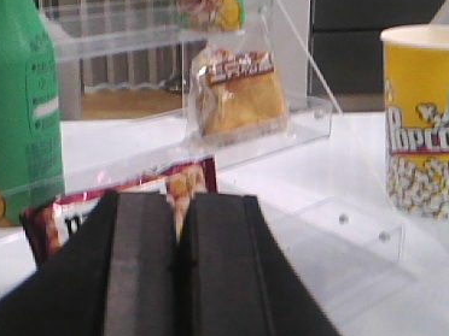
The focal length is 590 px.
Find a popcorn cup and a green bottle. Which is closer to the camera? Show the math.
Popcorn cup: pixel (430, 148), depth ≈ 57.3 cm
Green bottle: pixel (1, 52), depth ≈ 36.0 cm
Depths: 36.0 < 57.3
Closer to the camera: green bottle
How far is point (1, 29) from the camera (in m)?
0.362
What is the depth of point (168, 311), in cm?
8.1
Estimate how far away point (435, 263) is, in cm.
51.7
